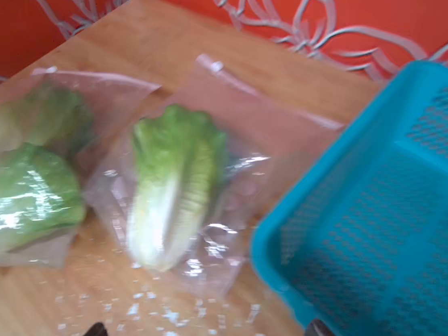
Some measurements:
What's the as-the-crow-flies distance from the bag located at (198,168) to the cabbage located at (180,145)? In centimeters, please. 3.2 cm
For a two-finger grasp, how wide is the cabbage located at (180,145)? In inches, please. 3.6 in
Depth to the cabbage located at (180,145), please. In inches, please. 12.2 in
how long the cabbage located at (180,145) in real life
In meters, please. 0.178 m
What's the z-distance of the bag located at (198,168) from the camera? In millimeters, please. 309 mm
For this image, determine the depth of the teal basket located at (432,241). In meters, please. 0.334 m
